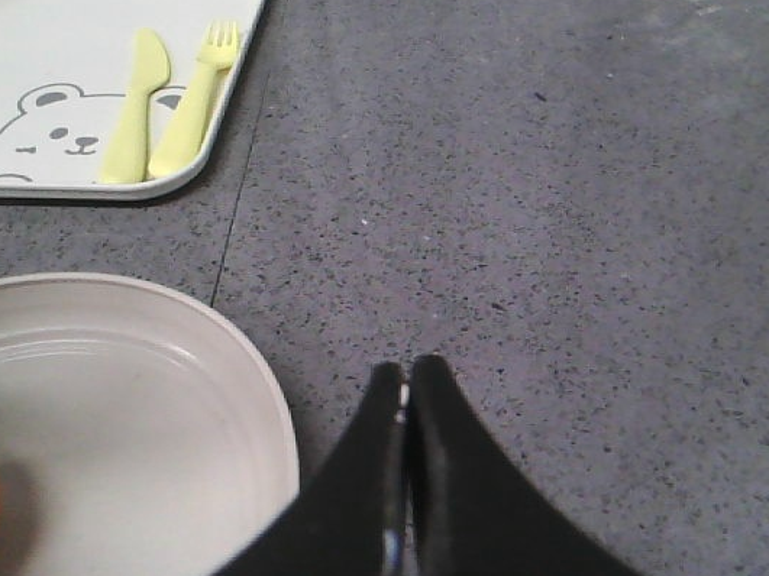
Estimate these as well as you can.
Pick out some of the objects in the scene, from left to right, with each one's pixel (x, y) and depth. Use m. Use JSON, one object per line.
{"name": "yellow spoon", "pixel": [125, 157], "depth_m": 0.370}
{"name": "yellow fork", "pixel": [181, 141], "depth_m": 0.377}

